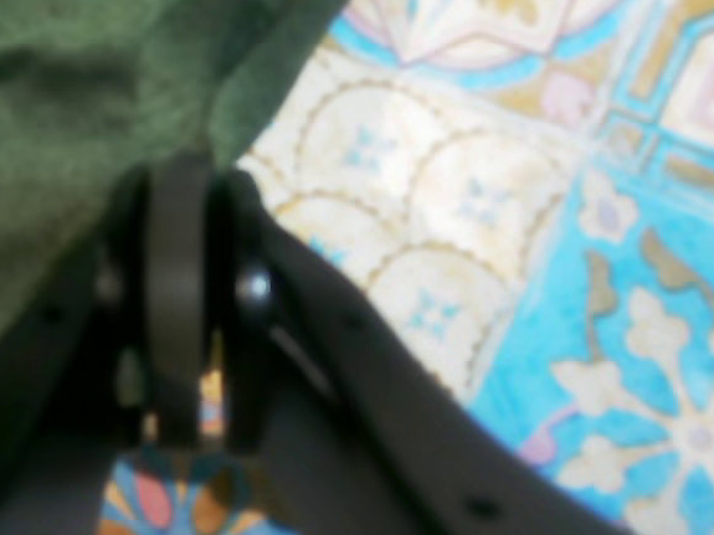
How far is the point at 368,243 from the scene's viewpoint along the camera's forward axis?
17.0 cm

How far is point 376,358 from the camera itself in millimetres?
79

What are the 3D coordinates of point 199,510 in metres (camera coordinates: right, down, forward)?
(-0.041, 0.063, 0.172)

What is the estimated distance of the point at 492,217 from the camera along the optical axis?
6.70 inches

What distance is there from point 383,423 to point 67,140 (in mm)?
112

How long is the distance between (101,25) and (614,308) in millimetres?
133

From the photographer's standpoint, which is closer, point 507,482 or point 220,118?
point 507,482

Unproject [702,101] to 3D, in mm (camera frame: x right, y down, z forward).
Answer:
(73, -37, 170)

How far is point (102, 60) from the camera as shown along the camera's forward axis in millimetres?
145

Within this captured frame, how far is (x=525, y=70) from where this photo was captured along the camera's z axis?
0.169 metres

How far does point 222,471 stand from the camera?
0.564 ft

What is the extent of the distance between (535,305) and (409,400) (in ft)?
0.340

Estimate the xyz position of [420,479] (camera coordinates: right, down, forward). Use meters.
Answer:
(0.005, 0.019, 0.063)

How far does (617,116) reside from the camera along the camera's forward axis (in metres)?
0.170

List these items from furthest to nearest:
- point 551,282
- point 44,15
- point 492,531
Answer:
point 551,282
point 44,15
point 492,531

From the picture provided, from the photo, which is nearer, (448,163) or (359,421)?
(359,421)

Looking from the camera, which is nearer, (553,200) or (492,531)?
(492,531)

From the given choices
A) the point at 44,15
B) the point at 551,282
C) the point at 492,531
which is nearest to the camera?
the point at 492,531

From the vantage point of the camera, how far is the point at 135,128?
14.6 cm

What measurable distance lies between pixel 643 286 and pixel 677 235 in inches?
0.52

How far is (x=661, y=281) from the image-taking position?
17.2 cm

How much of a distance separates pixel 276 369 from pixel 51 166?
89mm
